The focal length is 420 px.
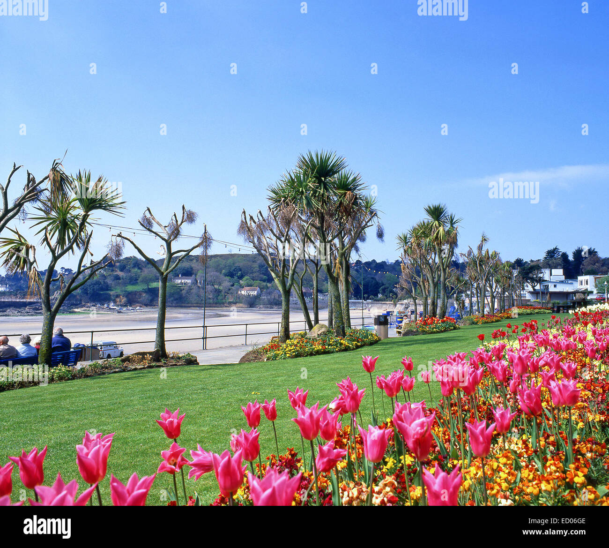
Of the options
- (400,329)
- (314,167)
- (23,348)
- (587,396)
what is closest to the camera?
(587,396)

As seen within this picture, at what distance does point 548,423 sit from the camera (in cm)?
306

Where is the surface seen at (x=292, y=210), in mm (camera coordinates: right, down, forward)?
(-509, -2610, 17125)

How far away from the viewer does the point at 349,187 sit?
693 inches

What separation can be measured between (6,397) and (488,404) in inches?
347

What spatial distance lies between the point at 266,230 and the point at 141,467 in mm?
14661

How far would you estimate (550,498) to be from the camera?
199cm

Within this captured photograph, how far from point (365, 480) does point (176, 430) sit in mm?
992

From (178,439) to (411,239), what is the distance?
29089mm

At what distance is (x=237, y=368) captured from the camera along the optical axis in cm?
1143

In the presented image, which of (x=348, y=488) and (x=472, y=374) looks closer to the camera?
(x=348, y=488)

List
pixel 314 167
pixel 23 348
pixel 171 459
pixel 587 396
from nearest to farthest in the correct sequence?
pixel 171 459 < pixel 587 396 < pixel 23 348 < pixel 314 167

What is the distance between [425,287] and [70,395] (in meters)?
28.7

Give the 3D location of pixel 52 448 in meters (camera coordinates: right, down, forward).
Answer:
(-2.98, 2.06, 4.93)

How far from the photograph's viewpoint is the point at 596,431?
9.90 feet

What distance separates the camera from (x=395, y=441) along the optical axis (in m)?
2.61

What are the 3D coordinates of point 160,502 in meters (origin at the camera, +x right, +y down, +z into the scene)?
(-1.13, 1.79, 3.28)

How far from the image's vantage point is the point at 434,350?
483 inches

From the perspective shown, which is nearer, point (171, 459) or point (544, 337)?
point (171, 459)

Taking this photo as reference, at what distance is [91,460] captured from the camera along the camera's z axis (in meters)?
1.24

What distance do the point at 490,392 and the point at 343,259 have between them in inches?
589

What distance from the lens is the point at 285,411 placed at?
6.08m

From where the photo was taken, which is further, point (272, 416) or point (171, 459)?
point (272, 416)
